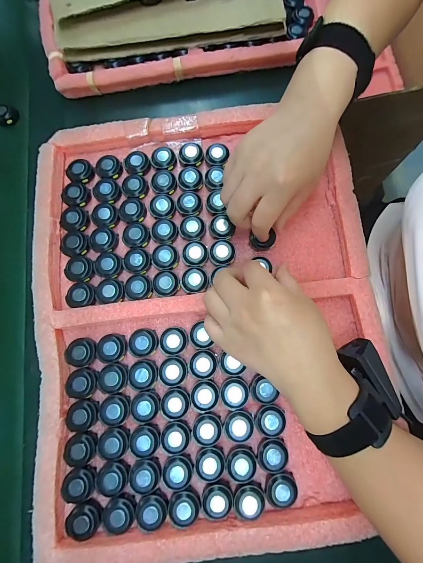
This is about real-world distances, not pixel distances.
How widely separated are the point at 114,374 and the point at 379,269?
0.33 metres

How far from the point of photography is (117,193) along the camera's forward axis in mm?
315

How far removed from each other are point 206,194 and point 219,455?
0.28 m

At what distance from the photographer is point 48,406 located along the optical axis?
27.1cm

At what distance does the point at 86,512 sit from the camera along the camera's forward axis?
10.17 inches

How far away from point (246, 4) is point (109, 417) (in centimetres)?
51.2

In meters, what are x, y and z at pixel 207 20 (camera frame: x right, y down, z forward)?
(-0.004, -0.334, 0.327)

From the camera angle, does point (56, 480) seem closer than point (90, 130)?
Yes

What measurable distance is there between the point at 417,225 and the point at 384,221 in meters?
0.14

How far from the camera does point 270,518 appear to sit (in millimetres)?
248

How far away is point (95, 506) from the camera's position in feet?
0.87

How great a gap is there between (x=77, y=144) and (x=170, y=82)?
15.6cm

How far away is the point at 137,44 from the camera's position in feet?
1.10

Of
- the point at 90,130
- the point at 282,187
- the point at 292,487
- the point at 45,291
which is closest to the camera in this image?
the point at 282,187

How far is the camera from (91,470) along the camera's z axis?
10.67 inches

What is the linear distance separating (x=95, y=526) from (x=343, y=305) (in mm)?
329

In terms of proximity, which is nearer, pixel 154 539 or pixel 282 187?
pixel 282 187

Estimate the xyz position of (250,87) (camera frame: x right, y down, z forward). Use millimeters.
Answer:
(57, -284, 373)

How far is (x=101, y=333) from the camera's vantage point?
0.30 m

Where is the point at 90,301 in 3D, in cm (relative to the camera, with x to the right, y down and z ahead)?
(-13.1, 2.0, 29.4)

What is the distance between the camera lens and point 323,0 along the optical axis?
33.2 cm

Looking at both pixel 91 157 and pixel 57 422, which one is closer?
pixel 57 422

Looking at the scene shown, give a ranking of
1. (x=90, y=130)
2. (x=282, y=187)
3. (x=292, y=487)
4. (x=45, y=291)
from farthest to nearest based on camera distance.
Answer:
1. (x=90, y=130)
2. (x=45, y=291)
3. (x=292, y=487)
4. (x=282, y=187)
